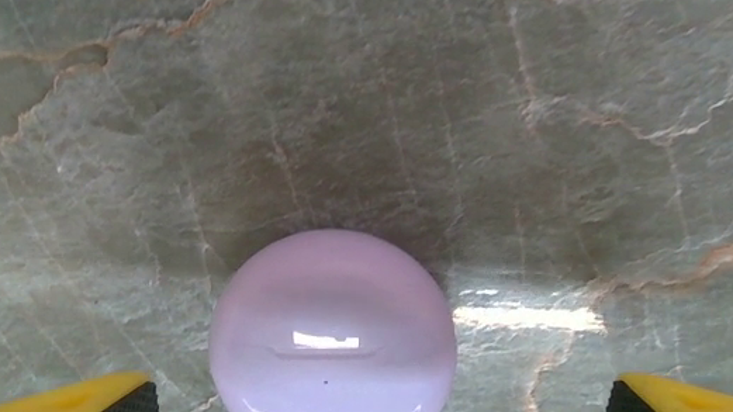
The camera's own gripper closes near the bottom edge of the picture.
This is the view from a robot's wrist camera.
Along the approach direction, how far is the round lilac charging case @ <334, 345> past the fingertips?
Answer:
1.1 cm
